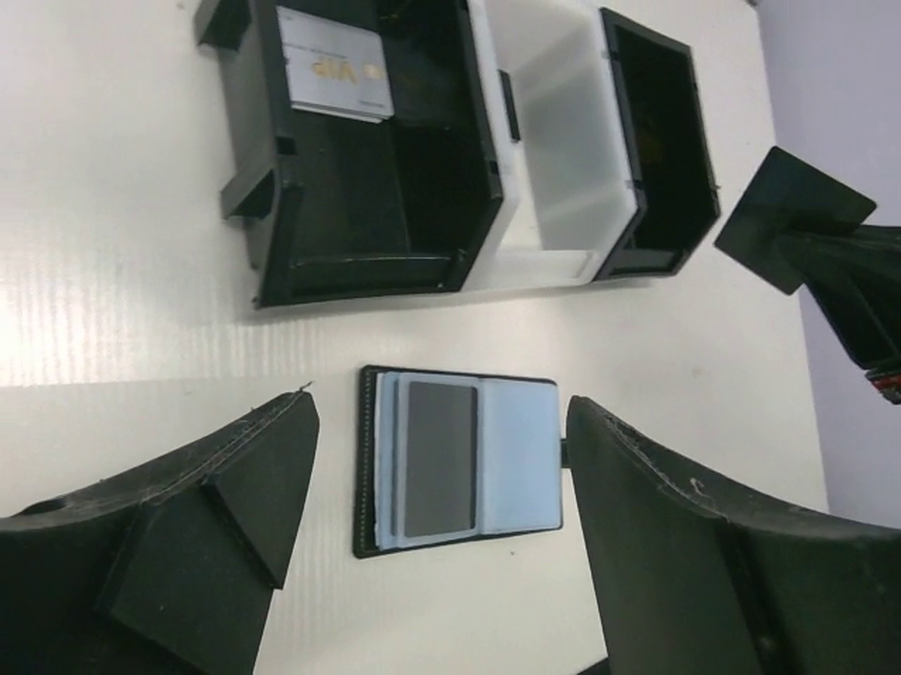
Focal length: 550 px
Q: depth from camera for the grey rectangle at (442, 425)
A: approximately 325 millimetres
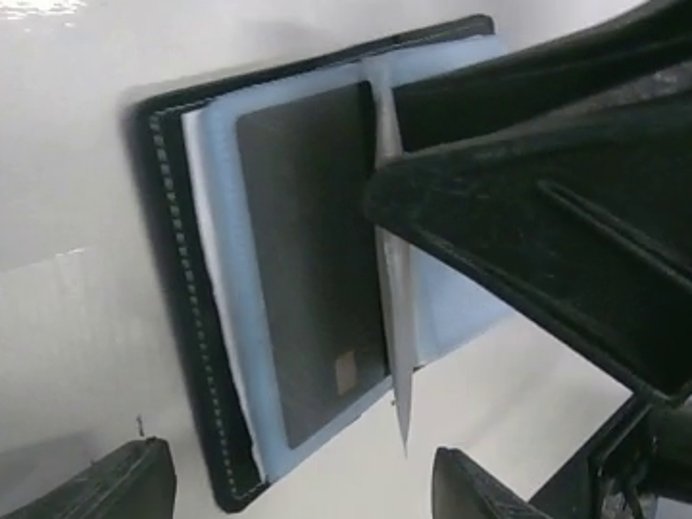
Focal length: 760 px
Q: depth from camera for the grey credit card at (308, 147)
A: approximately 187 millimetres
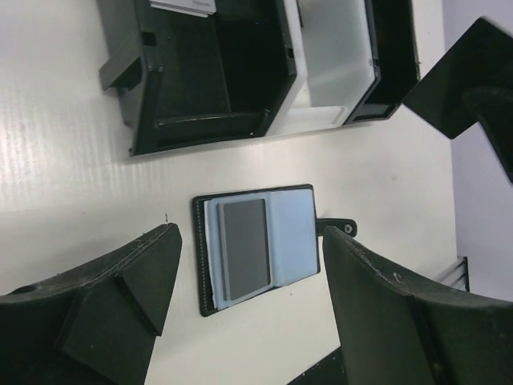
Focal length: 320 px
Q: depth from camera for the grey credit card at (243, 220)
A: approximately 291 millimetres
